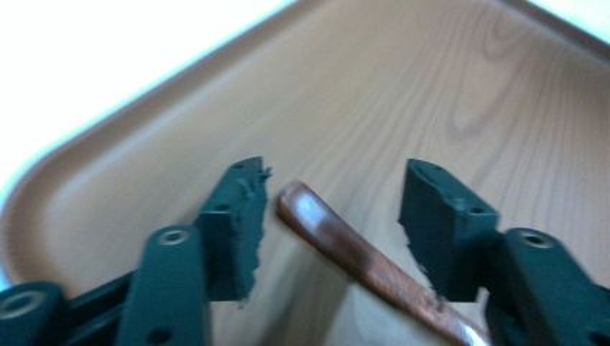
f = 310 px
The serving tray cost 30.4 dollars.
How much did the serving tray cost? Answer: 30.4 dollars
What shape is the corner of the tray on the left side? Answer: The corner of the tray on the left is rounded.
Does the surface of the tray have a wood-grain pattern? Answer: Yes, wavy wood-grain lines can be seen on it.
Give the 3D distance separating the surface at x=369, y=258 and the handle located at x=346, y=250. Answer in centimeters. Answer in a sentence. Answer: The actual distance between the surface at x=369, y=258 and the handle located at x=346, y=250 is close to 0.8 centimetres.
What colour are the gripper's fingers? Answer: The gripper's fingers are a dark teal, close to black.
